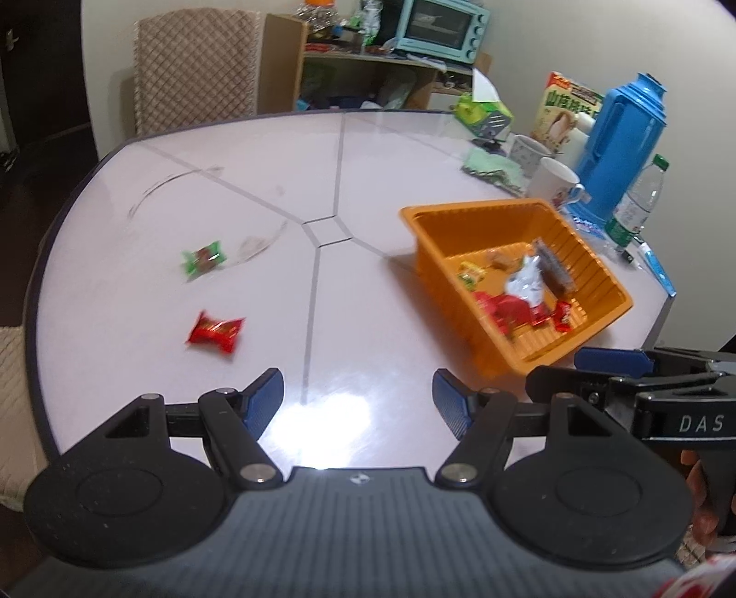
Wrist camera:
<question>Can you tell how far the red-wrapped sweet located at (216, 332) is from the camera? Answer in a sentence.</question>
<answer>The photo places the red-wrapped sweet located at (216, 332) at a depth of 27.5 cm.</answer>
<question>Give the depth of the white table located at (230, 193) relative to the camera. Answer in a sentence.</question>
<answer>From where the picture was taken, the white table located at (230, 193) is about 42.9 cm away.</answer>
<question>Tell me the distance from the viewpoint to the green-wrapped sweet located at (203, 259). Answer in a sentence.</question>
<answer>The green-wrapped sweet located at (203, 259) is at a depth of 32.8 cm.</answer>
<question>Along the viewing direction, how far away is the mug located at (554, 182)? Answer in a sentence.</question>
<answer>Measured from the camera, the mug located at (554, 182) is 52.1 cm away.</answer>
<question>Depth of the blue flask located at (621, 152) from the viewer? Answer in a sentence.</question>
<answer>The blue flask located at (621, 152) appears at a camera distance of 47.3 cm.</answer>
<question>Does the orange tray located at (465, 216) appear closer to the camera than the point at (354, 74) in this picture? Yes or no?</question>
<answer>Yes.</answer>
<question>How far is the point at (340, 129) from me, looking through this camera? Answer in a sentence.</question>
<answer>The camera is separated from the point at (340, 129) by 62.5 cm.</answer>
